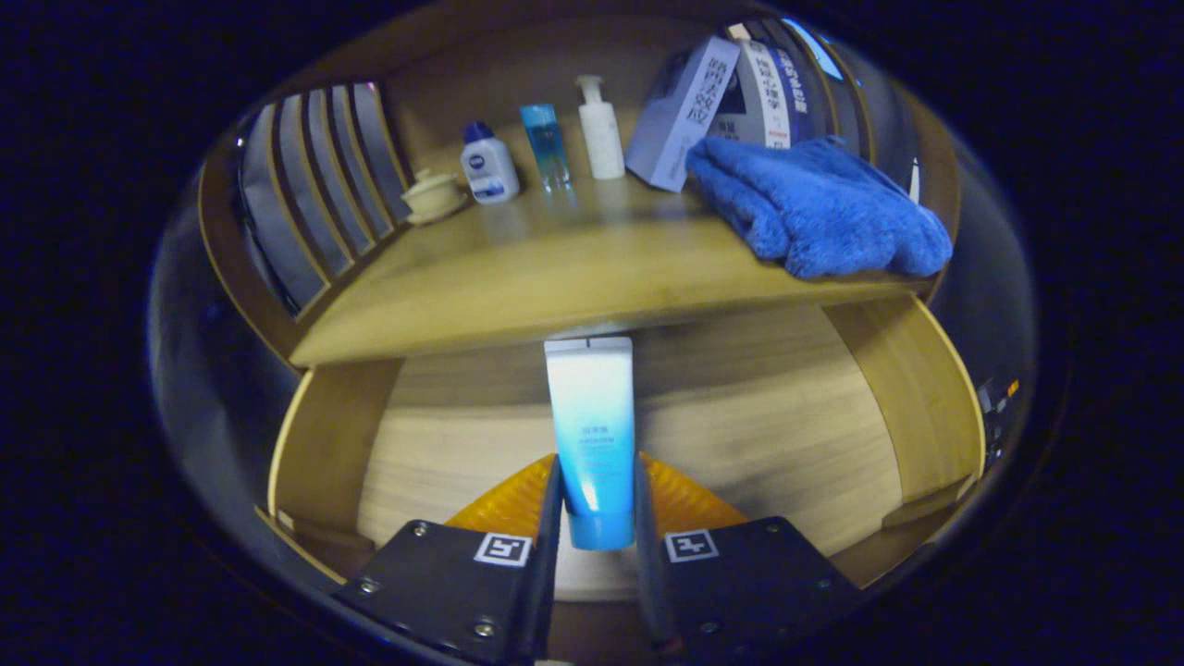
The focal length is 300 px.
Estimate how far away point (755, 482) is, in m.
0.183
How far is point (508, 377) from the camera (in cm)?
28.5
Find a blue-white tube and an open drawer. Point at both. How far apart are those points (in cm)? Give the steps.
Blue-white tube: at (593, 435), depth ≈ 13.7 cm
Open drawer: at (739, 435), depth ≈ 21.4 cm
Offset in the image plane ≈ 12.1 cm
Depth offset = 21.4 - 13.7 = 7.7 cm
Straight-line distance = sqrt(offset in the image plane^2 + depth offset^2) = sqrt(12.1^2 + 7.7^2) = 14.3 cm
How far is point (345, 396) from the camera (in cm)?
21.2
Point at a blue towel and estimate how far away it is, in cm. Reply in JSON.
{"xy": [818, 208], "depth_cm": 11.0}
